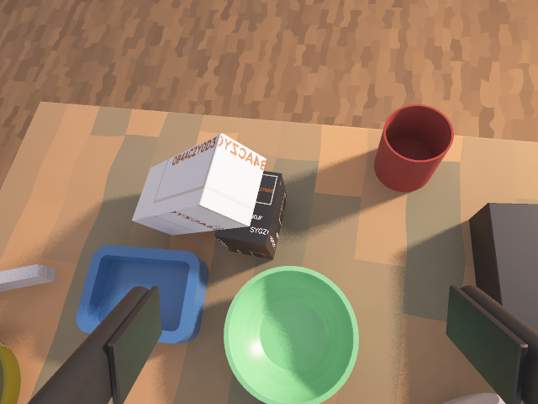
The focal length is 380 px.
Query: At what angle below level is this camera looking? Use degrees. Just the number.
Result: 68
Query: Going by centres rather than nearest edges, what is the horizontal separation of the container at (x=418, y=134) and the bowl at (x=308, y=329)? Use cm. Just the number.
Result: 14.5
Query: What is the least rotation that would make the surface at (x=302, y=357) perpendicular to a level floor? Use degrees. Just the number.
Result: 90
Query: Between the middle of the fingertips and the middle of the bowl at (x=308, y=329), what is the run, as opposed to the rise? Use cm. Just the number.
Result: 1.3
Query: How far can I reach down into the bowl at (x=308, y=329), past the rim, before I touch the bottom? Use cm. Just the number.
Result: 2.2
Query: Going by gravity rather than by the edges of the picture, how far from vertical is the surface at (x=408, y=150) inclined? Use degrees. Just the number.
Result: 90
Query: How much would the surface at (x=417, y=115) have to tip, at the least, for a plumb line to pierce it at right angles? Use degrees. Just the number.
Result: 90
